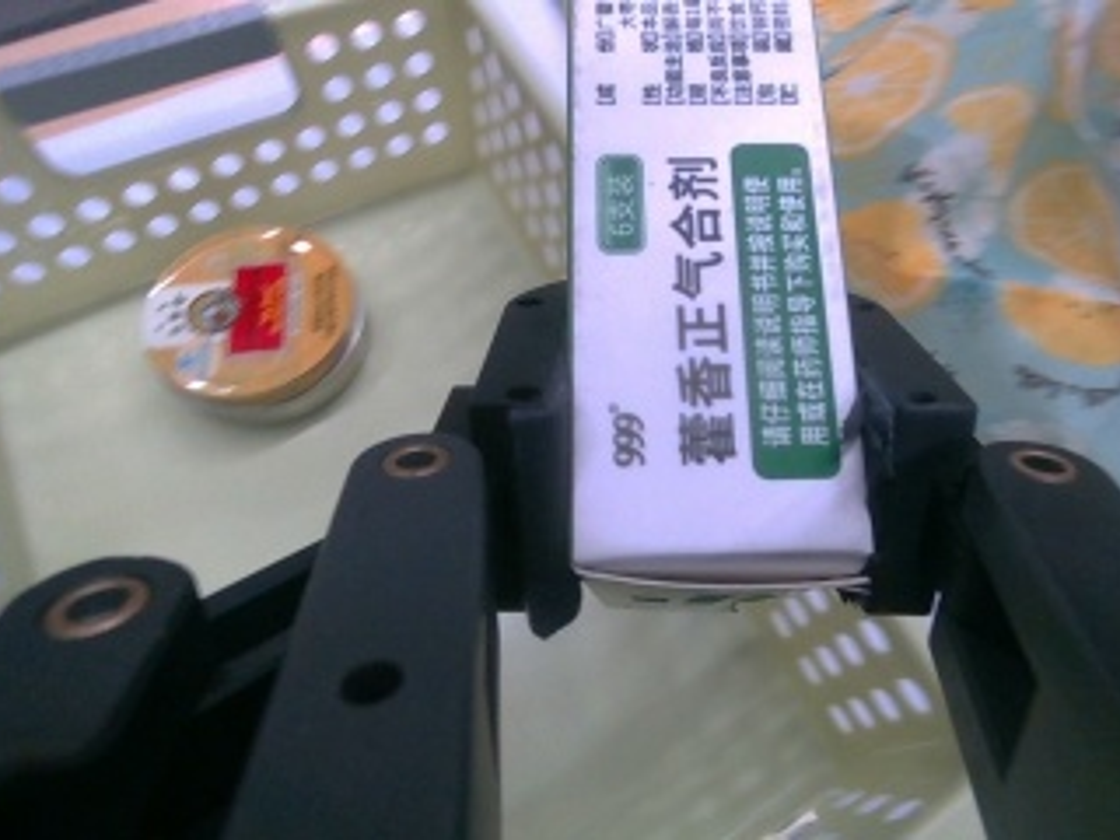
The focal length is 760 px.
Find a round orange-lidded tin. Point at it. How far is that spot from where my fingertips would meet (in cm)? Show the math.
Where the fingertips would meet: at (670, 387), depth ≈ 10.8 cm
Round orange-lidded tin: at (253, 313), depth ≈ 25.5 cm
Forward = object depth − fingertip depth = 25.5 − 10.8 = 14.7 cm
Right of the fingertips ≈ -13.4 cm
Down from the fingertips ≈ -3.2 cm
Straight-line distance = √(forward² + right² + down²) = √(14.7² + (-13.4)² + (-3.2)²) = 20.1 cm
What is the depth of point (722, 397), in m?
0.09
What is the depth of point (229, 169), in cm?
26.7
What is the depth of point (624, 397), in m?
0.09
